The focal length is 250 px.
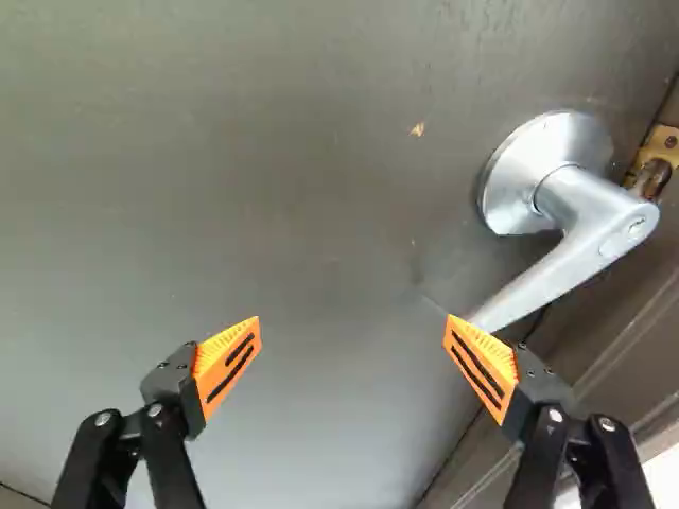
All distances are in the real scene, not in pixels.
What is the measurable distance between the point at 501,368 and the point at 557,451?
39 mm

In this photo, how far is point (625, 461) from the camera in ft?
0.271

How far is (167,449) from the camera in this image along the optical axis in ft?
0.294

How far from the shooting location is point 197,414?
0.118 meters

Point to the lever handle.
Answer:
[581, 246]

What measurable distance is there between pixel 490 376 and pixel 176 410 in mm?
149

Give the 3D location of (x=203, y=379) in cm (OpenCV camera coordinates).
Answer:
(-7.1, 5.5, 12.2)

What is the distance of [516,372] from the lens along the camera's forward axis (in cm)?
12.1

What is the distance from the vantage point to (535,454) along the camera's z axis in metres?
0.087

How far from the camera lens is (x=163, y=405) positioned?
0.104 metres

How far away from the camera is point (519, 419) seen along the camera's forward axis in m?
0.109

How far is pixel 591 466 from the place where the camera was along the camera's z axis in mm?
93

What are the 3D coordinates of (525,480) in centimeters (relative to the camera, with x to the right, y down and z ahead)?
(5.8, 7.0, 8.0)
